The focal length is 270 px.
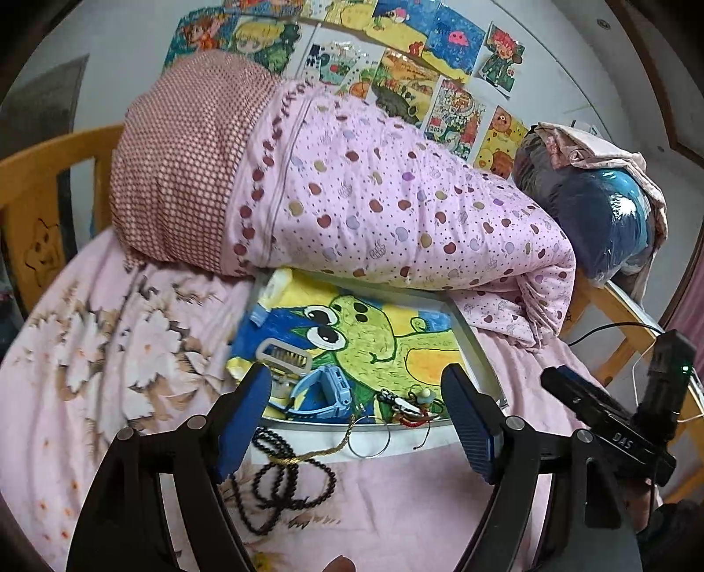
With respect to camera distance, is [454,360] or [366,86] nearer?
[454,360]

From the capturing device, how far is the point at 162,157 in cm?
25.7

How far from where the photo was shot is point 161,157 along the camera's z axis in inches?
10.11

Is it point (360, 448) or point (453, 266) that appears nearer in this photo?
point (360, 448)

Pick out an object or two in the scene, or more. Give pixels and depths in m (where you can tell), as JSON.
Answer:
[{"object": "framed frog painting", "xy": [374, 339], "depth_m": 0.391}, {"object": "gold chain", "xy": [326, 449]}, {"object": "blue watch", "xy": [328, 391], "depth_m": 0.273}, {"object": "pale comb-like clip", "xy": [284, 355], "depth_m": 0.288}, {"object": "black bead strand", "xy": [282, 478]}, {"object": "red cord", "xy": [416, 423]}]

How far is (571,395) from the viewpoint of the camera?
131 mm

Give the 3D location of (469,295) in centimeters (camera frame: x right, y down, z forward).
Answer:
(23.1, -0.2, 50.3)

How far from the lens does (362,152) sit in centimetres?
36.1

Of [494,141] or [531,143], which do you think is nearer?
[531,143]

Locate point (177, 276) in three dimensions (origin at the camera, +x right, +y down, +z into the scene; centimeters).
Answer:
(-27.5, -3.3, 35.9)

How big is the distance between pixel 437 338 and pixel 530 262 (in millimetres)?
217

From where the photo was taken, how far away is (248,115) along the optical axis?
29.5 centimetres

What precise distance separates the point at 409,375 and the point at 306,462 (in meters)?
0.189

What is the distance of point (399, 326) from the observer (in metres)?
0.431

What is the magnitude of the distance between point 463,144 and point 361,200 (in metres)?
0.988

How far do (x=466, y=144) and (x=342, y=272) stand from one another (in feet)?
3.426

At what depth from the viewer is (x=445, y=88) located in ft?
2.703

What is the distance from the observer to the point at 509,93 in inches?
33.60
